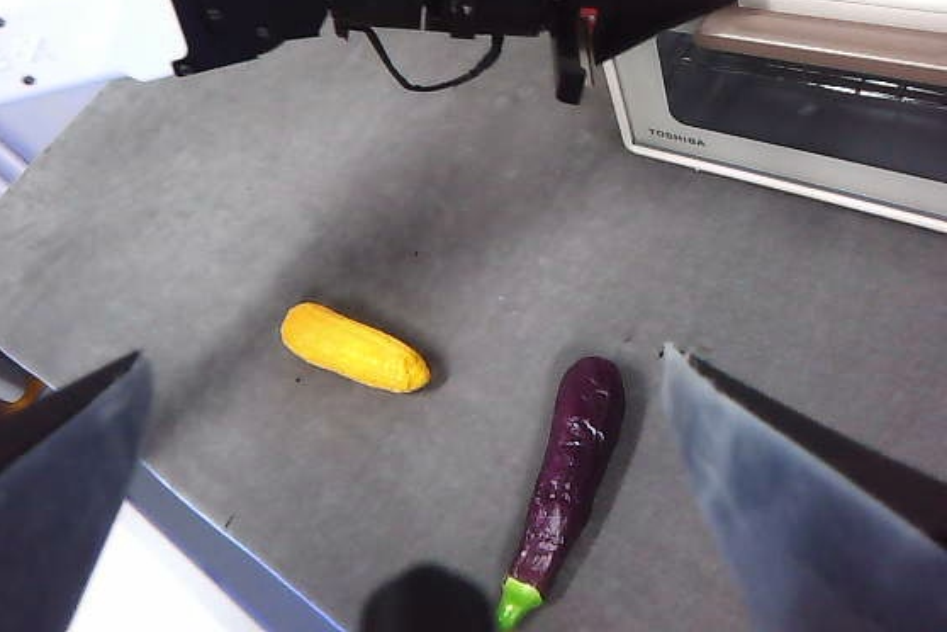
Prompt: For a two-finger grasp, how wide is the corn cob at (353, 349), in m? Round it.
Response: Looks like 0.04 metres.

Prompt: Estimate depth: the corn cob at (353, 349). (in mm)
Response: 559 millimetres or so.

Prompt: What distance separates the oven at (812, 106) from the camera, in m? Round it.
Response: I'd estimate 0.45 metres.

